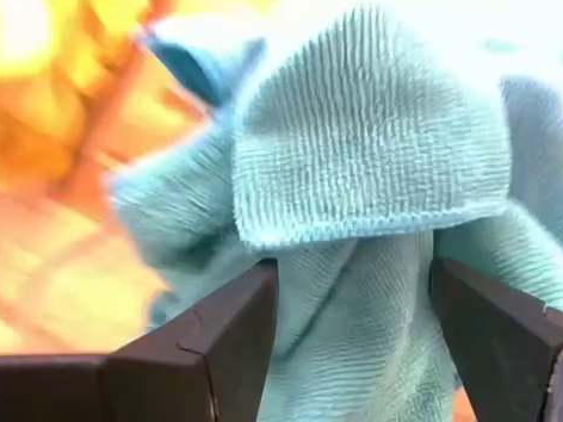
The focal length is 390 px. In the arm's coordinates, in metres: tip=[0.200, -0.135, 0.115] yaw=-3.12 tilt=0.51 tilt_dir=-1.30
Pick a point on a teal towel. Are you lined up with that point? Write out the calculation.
Teal towel: pixel (378, 172)
Spot straight below the gripper: (361, 275)
Error right in the picture: about 0.005 m
Error up in the picture: about 0.026 m
Picture right, in the arm's axes = (cos(yaw), sin(yaw)) = (cos(-3.12), sin(-3.12)) = (-1.000, -0.022)
Picture up, in the arm's axes = (-sin(yaw), cos(yaw)) = (0.022, -1.000)
Move = error right * picture right + error up * picture up = 0.005 * (-1.000, -0.022) + 0.026 * (0.022, -1.000) = (-0.004, -0.026) m
Target = tip + move = (0.200, -0.135) + (-0.004, -0.026) = (0.196, -0.161) m
Distance to move = sqrt((-0.004)^2 + (-0.026)^2) = 0.026 m
Lined up (within 0.02 m)? 0.026 >= 0.02, so no
